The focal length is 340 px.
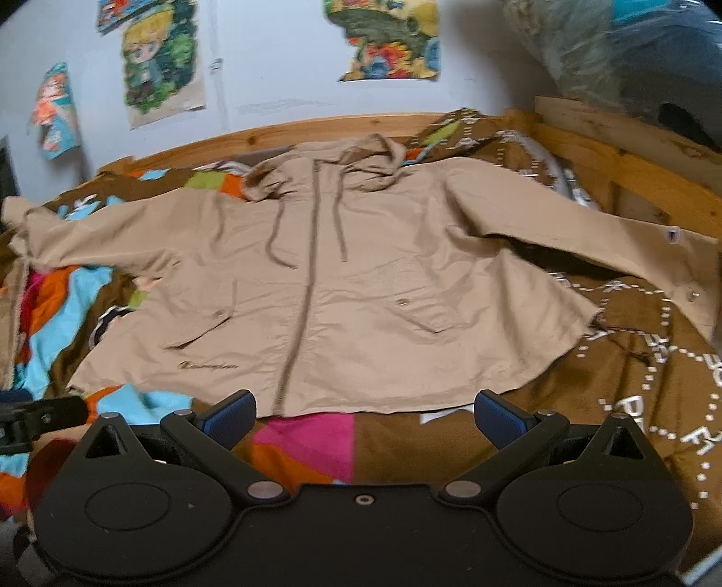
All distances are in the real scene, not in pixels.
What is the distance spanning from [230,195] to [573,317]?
0.65m

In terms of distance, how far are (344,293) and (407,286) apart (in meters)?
0.08

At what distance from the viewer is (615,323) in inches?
9.54

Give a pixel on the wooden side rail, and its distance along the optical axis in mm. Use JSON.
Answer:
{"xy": [632, 166], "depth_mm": 339}

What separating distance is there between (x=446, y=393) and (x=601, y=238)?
1.066ft

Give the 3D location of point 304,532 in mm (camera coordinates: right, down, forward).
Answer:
(-10, 35, 45)

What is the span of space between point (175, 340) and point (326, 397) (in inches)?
8.92

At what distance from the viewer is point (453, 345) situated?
1.055 feet

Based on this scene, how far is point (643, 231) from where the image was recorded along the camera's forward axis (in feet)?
1.10

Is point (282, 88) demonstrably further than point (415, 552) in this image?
Yes

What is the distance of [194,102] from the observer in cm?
66.2

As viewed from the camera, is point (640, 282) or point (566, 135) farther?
point (566, 135)

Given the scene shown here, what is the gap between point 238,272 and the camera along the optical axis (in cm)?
49.8

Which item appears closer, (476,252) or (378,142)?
(476,252)

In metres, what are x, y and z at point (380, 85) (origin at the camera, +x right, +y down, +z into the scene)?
(0.035, -0.534, 0.665)

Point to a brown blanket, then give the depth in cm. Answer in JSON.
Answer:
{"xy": [632, 384], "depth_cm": 19.6}

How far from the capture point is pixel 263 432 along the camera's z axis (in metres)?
0.24

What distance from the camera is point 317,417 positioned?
26.0 cm

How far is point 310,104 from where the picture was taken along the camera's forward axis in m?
0.69
